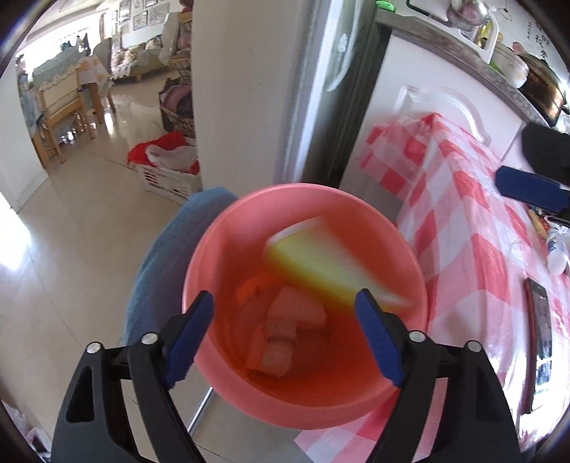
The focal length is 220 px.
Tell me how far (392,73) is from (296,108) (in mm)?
347

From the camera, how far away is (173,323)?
0.078 metres

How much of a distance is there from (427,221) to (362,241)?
0.350ft

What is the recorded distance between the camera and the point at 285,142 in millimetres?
272

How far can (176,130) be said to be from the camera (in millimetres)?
952

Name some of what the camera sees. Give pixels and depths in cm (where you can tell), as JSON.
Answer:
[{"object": "yellow-green sponge", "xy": [313, 271], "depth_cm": 16.2}, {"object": "red-and-white checked cloth", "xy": [462, 214], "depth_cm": 16.4}, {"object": "small plastic bottle", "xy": [557, 253]}, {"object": "dark phone", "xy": [540, 331]}, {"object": "blue cover", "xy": [160, 264], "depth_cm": 18.1}, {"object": "pink basin", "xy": [306, 199], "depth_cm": 23.4}]

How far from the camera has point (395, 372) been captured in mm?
60

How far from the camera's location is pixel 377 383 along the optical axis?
132 mm

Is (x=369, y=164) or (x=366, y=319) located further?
(x=369, y=164)

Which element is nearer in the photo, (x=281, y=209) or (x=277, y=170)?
(x=281, y=209)

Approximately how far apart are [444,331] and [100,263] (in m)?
1.036

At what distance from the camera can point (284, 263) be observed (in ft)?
0.545

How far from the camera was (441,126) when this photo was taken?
0.307 meters

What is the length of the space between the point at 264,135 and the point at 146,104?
2230 mm

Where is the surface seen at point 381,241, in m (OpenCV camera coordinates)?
(0.106, 0.007, 0.230)

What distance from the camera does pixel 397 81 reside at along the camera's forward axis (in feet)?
1.211

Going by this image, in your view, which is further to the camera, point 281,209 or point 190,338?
point 281,209

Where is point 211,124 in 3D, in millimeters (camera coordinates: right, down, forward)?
(-139, -206, 352)
